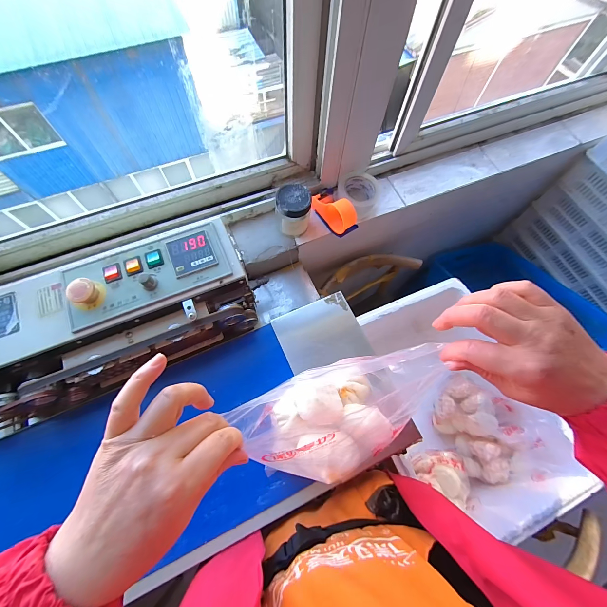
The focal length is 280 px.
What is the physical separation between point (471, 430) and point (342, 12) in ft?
3.240

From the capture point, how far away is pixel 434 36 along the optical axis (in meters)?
0.577

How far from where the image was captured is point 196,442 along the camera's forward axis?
19.5 centimetres

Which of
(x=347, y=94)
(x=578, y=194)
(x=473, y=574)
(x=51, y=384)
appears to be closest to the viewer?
(x=473, y=574)

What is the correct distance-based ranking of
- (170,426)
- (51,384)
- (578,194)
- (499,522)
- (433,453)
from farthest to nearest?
(578,194), (433,453), (499,522), (51,384), (170,426)

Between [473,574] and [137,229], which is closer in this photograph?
[473,574]

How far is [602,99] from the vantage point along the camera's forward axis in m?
1.021

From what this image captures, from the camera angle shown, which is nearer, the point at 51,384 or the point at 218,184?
the point at 51,384

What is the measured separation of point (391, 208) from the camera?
78.2 centimetres

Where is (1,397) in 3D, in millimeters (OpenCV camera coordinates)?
(-448, 139, 406)

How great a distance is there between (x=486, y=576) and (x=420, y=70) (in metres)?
0.859

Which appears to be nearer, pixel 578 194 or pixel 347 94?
pixel 347 94

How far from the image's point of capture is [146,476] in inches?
6.72

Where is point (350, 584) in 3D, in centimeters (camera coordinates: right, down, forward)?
(4.0, 24.2, 23.7)

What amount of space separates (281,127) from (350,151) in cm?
17.6

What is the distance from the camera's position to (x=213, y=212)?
0.705m

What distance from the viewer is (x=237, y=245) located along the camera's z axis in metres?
0.712

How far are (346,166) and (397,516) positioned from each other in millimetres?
743

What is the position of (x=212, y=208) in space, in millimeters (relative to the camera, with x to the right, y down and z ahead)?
(-230, -238, 706)

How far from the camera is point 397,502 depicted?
0.410 meters

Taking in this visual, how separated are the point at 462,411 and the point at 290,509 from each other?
24.19 inches

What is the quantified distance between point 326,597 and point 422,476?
0.663 meters

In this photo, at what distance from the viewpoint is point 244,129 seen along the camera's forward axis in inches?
24.77
